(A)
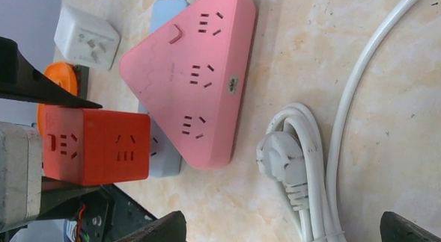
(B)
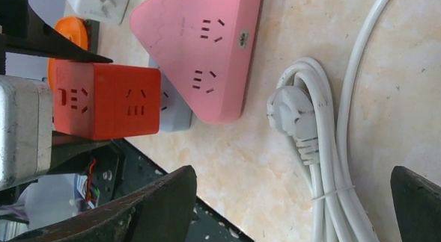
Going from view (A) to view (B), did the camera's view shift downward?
Yes.

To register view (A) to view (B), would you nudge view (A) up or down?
Up.

